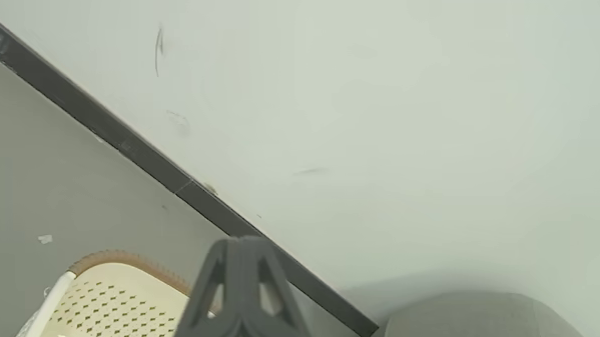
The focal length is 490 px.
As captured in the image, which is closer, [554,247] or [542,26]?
[542,26]

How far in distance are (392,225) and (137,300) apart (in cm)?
41.4

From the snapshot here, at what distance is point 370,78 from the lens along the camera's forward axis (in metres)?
0.586

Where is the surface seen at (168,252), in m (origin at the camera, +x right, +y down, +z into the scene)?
(-0.179, 0.116, 0.658)

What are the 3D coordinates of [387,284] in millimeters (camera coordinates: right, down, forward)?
(147, 199, 853)

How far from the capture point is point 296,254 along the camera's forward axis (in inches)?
32.31

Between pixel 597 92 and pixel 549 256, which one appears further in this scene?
pixel 549 256

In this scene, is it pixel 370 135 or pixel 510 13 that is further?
pixel 370 135

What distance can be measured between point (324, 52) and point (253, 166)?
8.06 inches

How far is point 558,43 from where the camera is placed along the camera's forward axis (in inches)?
21.24

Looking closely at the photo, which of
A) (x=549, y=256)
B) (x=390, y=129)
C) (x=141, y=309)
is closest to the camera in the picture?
(x=141, y=309)

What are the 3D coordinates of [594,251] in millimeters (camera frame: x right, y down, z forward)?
(428, 122, 753)

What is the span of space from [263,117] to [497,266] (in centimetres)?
44.2

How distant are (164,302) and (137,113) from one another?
11.18 inches

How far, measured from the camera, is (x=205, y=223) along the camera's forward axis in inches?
29.34

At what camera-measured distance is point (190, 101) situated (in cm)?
62.8

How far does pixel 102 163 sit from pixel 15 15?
20.8cm

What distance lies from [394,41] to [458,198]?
263 millimetres

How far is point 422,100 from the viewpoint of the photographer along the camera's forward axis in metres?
0.602

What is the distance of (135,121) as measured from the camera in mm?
650

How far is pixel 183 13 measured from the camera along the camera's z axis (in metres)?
0.546

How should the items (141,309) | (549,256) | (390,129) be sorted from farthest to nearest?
(549,256) > (390,129) > (141,309)

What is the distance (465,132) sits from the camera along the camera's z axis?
62.8 cm
